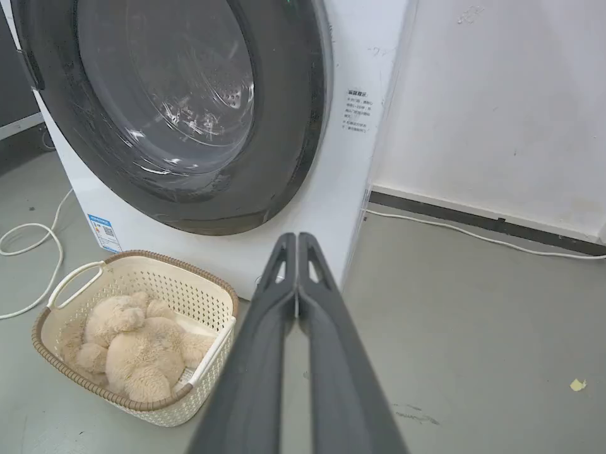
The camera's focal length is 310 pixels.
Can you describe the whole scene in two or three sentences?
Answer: A white front-loading washing machine with a large round dark-rimmed door stands on a grey floor near a white wall. In front of it is a cream basket with a brown rim and a fluffy beige stuffed toy inside. Dark gripper fingers reach into the view from the bottom, and white cables lie on the floor.
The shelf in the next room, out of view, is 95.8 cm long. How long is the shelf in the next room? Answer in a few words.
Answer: 95.8 cm long
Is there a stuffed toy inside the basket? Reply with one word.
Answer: Yes
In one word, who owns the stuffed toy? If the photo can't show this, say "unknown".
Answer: Unknown
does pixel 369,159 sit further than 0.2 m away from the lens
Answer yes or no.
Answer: Yes.
